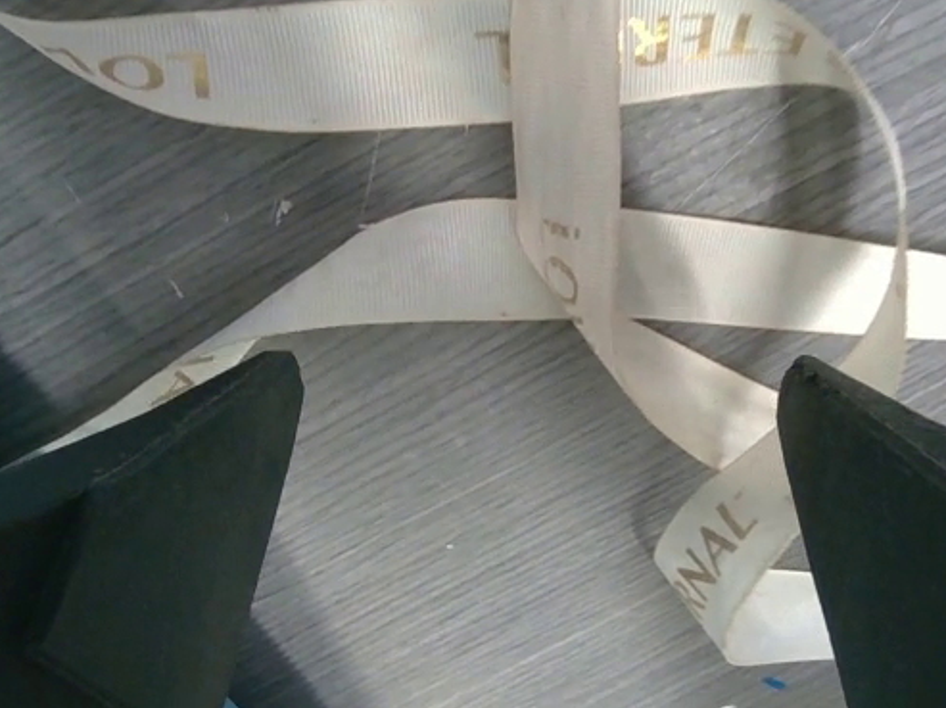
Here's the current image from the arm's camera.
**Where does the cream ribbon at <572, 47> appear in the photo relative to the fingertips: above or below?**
Above.

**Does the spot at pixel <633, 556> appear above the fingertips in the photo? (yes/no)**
No.

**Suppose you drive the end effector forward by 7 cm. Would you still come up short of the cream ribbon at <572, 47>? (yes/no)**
No.

